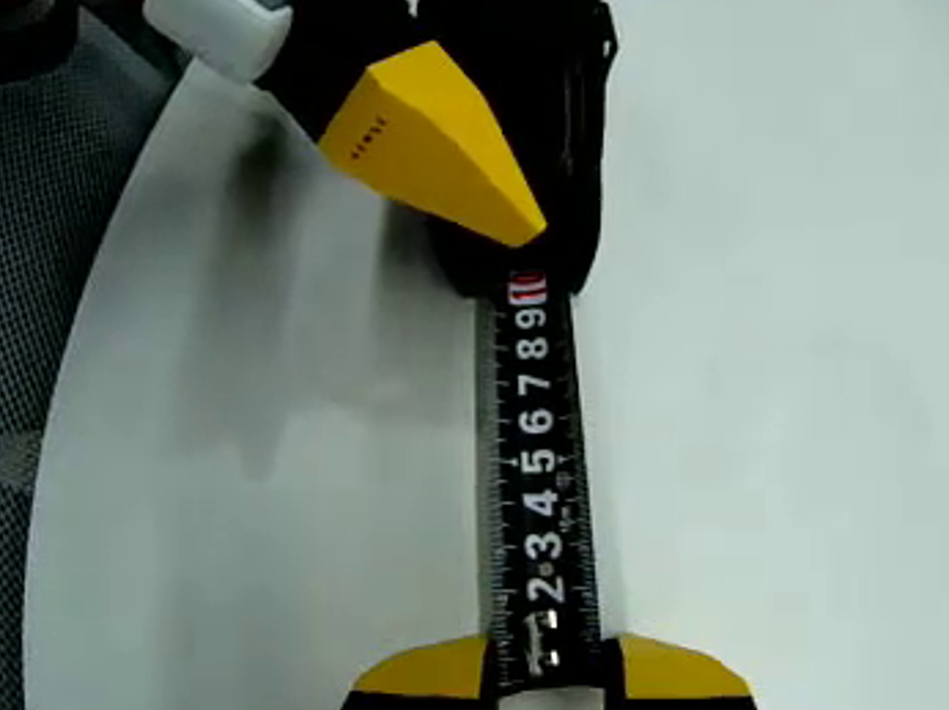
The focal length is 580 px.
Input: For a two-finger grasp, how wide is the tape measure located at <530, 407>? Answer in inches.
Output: 0.9 inches.
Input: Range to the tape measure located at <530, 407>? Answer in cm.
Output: 12.8 centimetres.
